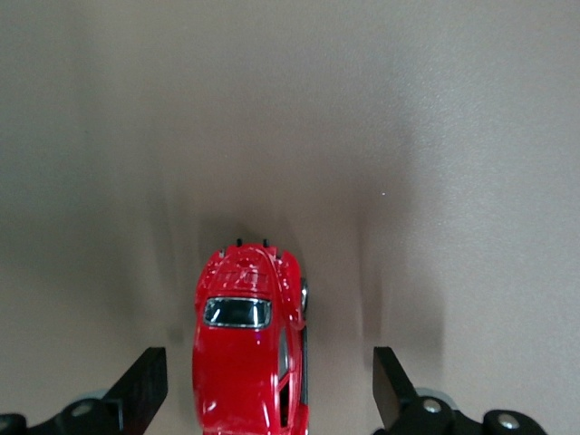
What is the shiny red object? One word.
Car
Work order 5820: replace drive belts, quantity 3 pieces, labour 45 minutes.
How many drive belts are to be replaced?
The work order lists 3 drive belts.
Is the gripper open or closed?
The gripper is open.
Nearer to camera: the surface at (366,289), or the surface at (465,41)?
I'd say the surface at (465,41).
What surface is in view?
It is a plain, smooth greyish surface.
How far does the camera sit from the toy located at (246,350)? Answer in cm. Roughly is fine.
Depth: 12 cm.
